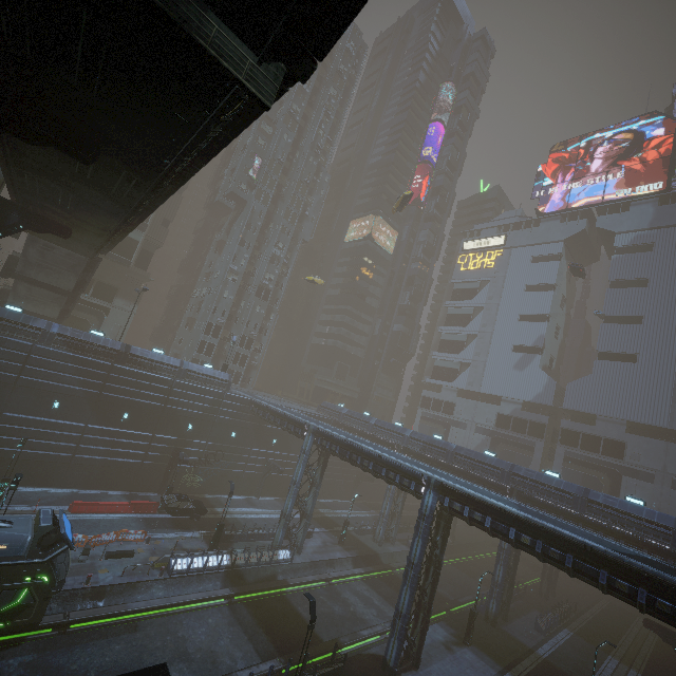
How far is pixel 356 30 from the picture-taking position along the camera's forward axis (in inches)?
2687

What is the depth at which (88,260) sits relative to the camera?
2997cm

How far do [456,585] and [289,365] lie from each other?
4910 centimetres

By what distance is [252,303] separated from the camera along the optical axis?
2238 inches

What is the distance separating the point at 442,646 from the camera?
82.3ft

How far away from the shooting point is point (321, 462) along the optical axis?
3434 cm

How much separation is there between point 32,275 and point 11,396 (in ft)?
36.0

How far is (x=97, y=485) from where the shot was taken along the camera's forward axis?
32.8m

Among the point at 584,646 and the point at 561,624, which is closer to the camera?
the point at 584,646

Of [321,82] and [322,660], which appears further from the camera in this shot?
[321,82]

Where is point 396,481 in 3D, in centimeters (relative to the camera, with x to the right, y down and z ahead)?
(424, 1036, 2447)

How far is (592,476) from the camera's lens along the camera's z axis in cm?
4809

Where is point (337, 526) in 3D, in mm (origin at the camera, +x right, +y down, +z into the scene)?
(-66, 23690, 42469)

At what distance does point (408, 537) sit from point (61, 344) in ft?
145

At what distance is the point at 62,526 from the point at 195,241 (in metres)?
59.0

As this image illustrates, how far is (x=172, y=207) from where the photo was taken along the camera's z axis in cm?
5322

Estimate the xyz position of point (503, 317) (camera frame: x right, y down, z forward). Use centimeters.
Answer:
(3185, -397, 6512)

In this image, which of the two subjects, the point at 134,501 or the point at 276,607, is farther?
the point at 134,501

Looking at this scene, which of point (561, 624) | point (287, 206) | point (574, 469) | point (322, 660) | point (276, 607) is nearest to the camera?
point (322, 660)

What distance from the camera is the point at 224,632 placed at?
21.6 m

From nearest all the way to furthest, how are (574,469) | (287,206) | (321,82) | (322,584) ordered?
(322,584), (574,469), (287,206), (321,82)

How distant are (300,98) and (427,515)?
6802cm

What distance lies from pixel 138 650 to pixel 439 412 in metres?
58.3
